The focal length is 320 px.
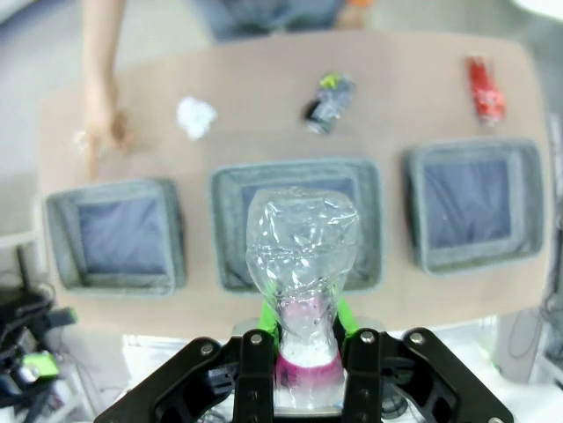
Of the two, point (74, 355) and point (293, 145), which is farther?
point (74, 355)

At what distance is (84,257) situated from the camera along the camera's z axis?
0.632 m

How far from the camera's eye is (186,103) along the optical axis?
543 mm

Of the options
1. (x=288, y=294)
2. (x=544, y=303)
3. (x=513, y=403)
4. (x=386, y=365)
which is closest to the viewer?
(x=386, y=365)

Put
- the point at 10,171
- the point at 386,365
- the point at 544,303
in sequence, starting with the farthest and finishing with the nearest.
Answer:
the point at 10,171
the point at 544,303
the point at 386,365

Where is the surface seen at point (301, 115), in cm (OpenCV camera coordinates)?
(4.1, -18.8, 57.7)

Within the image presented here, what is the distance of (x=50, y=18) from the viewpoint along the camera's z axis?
4.734 feet

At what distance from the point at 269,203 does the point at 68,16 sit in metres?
2.254

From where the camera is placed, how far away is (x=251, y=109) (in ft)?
1.912

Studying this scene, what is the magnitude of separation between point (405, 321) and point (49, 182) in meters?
0.853

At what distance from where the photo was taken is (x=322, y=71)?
565 millimetres

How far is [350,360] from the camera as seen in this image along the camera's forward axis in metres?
0.094

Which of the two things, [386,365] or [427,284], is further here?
[427,284]

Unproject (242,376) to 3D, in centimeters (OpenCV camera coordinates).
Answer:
(-1.1, 4.7, 8.9)

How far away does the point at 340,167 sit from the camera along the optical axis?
1.872 feet

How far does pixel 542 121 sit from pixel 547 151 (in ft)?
0.226

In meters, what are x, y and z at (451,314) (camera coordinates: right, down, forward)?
(0.362, 0.200, 0.594)

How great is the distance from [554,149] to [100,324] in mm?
2109

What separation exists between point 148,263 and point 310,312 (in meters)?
0.581

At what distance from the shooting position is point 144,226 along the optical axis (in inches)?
24.21

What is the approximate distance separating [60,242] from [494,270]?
927 mm

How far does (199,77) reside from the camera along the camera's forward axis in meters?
0.583
